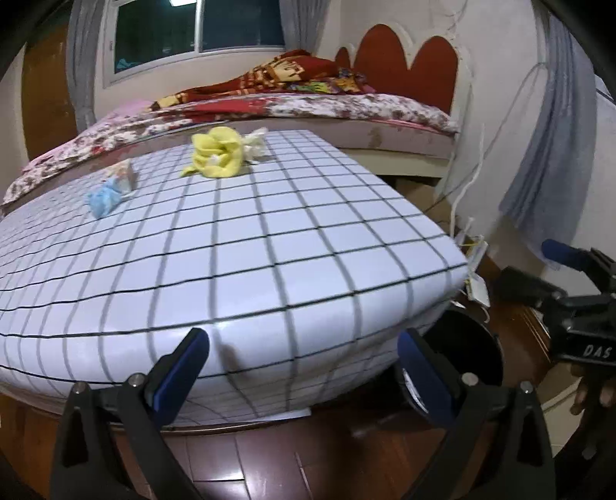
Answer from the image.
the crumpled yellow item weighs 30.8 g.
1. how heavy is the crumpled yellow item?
30.8 g
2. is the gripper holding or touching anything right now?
no, the gripper is open and isn't holding anything.
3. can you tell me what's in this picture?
a bedroom seen from a gripper camera, with a white checked surface holding a few crumpled items, and a bed with floral bedding behind it.
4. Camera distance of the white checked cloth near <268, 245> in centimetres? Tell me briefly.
I'd say 18.6 centimetres.
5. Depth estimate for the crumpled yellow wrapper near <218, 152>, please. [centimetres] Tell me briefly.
About 29.4 centimetres from the camera.
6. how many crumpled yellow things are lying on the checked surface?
just one
